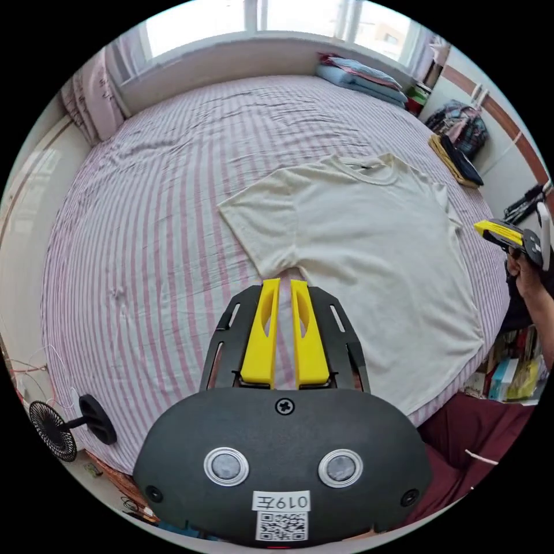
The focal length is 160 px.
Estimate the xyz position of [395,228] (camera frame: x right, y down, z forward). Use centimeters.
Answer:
(28.8, -13.0, 33.2)

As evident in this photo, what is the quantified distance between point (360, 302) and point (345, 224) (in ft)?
0.568

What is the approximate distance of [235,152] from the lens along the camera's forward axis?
1.253 ft

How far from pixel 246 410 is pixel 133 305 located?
40.2 cm

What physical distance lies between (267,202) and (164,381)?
1.500ft

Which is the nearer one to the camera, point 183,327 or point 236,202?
point 183,327

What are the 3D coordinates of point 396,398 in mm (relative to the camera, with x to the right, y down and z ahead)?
(265, 265, 249)

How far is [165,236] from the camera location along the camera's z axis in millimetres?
320

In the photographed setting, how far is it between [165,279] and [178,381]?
21.4 centimetres

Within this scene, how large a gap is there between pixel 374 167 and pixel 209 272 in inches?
21.15

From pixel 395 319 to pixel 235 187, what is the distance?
0.477 m

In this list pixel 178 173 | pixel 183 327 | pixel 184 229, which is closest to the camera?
pixel 183 327

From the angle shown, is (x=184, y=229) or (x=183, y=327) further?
(x=184, y=229)

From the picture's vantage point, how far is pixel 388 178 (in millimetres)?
364

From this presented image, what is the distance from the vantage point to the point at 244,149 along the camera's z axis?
0.384 meters

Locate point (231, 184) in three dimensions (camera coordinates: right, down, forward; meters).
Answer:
(-0.119, -0.242, 0.359)

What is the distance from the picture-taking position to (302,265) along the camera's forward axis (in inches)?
12.33

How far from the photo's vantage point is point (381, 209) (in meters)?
0.344

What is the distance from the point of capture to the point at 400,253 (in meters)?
0.318

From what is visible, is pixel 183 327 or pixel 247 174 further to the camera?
pixel 247 174

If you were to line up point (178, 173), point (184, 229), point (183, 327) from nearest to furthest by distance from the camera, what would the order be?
point (183, 327) → point (184, 229) → point (178, 173)

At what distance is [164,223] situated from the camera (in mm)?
327

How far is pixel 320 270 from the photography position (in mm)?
313
